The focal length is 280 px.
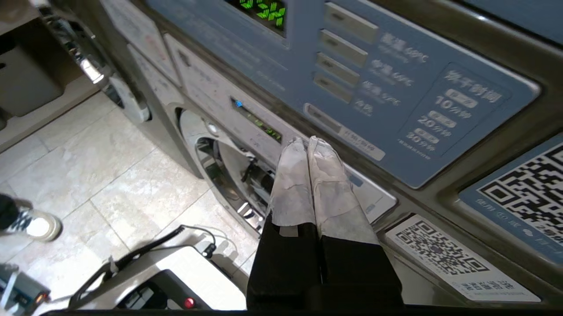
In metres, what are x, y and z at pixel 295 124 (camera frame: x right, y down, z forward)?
(0.010, -0.031, 0.244)

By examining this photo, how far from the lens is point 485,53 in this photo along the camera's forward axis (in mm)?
109

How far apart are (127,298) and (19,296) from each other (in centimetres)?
53.4

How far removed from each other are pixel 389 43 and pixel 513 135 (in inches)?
2.73

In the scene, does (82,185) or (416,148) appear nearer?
(416,148)

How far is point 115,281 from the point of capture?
3.059 ft

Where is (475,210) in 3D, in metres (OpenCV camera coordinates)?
(0.123, 0.032, 0.182)

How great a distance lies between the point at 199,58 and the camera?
278 mm

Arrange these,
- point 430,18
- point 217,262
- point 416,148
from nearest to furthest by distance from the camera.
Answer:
point 430,18
point 416,148
point 217,262

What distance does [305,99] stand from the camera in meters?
0.207

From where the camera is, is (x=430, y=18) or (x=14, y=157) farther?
(x=14, y=157)

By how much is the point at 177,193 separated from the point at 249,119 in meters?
1.122

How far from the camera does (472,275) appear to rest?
24.9 cm

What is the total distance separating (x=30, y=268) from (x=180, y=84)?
1.366m

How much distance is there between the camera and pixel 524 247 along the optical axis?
0.588 feet

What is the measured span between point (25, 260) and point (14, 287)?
0.136 m

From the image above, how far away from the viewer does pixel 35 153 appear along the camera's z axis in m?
1.448

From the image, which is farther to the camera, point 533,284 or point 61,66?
point 61,66

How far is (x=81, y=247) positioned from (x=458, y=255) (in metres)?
1.470

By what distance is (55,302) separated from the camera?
1.128 meters

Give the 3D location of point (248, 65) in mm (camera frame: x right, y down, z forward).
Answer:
(-28, -74, 223)

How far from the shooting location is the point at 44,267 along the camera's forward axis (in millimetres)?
1208

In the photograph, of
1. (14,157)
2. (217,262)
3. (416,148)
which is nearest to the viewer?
(416,148)
